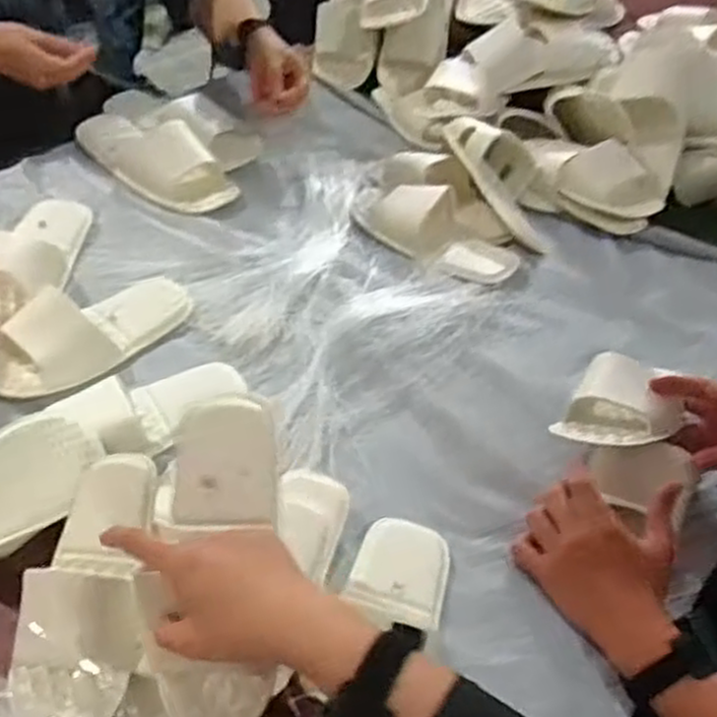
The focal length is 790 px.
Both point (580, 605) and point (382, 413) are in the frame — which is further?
point (382, 413)

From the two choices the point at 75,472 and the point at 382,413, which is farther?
the point at 382,413

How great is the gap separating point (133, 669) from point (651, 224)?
0.824 metres

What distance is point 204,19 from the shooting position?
3.983 feet

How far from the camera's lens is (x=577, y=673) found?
61.4 cm

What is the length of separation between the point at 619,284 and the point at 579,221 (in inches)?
5.46

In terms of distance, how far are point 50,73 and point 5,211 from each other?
19.3 cm

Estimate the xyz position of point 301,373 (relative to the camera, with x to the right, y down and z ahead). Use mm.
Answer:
(-60, 24, 817)

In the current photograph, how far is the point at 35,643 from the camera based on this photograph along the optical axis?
53.7 cm

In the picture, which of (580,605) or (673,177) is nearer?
(580,605)

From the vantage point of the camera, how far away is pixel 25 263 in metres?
0.843

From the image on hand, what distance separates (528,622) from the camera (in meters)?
0.639

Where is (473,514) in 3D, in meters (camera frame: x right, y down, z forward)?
(0.105, 0.149, 0.720)

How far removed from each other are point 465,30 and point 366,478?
30.79 inches

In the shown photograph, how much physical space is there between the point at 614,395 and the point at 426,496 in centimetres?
19.9

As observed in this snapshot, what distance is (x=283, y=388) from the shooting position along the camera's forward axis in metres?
0.810

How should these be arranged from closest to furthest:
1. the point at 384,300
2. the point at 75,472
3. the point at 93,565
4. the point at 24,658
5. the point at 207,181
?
1. the point at 24,658
2. the point at 93,565
3. the point at 75,472
4. the point at 384,300
5. the point at 207,181

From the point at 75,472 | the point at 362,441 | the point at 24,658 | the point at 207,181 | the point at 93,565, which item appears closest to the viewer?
the point at 24,658

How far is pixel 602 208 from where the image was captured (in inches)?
40.07

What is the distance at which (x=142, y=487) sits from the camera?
61.8 centimetres

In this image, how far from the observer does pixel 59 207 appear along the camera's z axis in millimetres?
978

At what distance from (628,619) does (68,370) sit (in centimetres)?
55.7

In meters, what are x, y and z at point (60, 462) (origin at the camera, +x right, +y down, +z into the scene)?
(-0.257, 0.093, 0.661)
